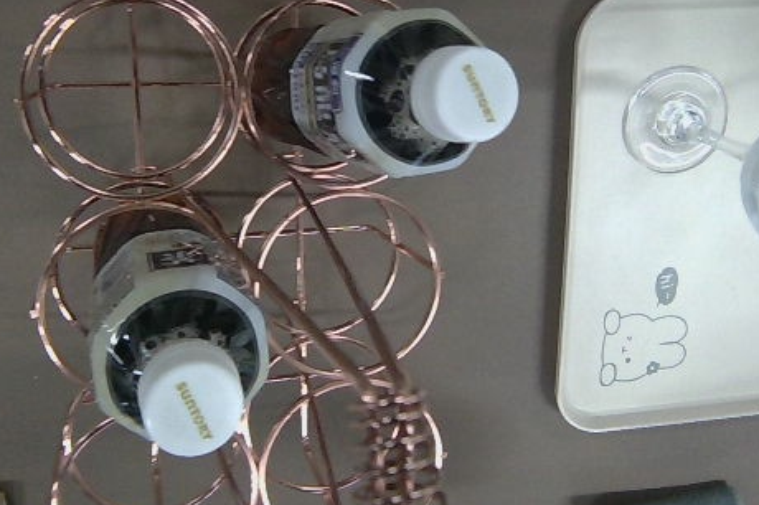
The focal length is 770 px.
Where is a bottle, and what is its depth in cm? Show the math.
Location: (175, 292)
Opposite edges: (89, 333), (264, 333)
Size in the image = 264 - 89 = 175 px
Real size: about 6.6 cm
Distance from the camera = focal length * real size / size in the image = 770 * 6.6 / 175 = 29.0 cm
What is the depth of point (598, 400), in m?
0.55
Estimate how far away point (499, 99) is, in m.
0.26
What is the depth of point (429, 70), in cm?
25.5
